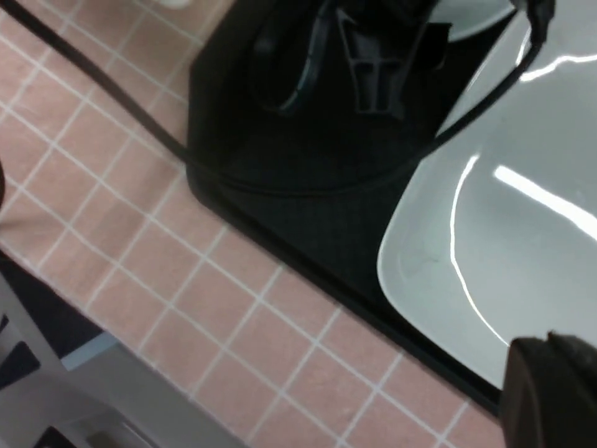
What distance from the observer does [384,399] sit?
0.35m

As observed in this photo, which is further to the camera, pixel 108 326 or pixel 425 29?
pixel 108 326

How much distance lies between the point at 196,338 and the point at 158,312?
0.108ft

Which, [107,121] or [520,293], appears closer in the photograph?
[520,293]

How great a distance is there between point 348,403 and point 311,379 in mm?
28

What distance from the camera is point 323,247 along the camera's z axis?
36.8 centimetres

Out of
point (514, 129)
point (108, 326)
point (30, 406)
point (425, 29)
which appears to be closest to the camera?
point (425, 29)

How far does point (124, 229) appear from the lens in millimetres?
403

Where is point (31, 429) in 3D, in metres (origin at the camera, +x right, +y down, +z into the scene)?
(-0.250, 0.193, 0.549)

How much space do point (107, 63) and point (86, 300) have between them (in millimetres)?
169

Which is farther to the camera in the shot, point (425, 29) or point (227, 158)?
point (227, 158)

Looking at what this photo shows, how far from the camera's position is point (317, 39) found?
15.16 inches

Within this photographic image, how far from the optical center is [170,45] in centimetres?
41.0

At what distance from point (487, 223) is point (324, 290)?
0.364 feet

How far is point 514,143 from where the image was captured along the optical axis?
1.138 feet

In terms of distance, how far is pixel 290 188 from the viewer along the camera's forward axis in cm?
37.8

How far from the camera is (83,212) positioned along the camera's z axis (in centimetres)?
41.1

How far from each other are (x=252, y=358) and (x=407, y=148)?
17.2 cm

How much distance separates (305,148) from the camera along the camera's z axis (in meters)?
0.38

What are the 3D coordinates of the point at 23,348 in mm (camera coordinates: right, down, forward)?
(-268, 122, 573)

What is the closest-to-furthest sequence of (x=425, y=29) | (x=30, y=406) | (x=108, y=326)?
(x=425, y=29) → (x=108, y=326) → (x=30, y=406)

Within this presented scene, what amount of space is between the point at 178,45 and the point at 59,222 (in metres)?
0.15

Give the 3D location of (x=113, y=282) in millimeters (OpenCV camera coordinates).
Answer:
(-127, 41, 401)
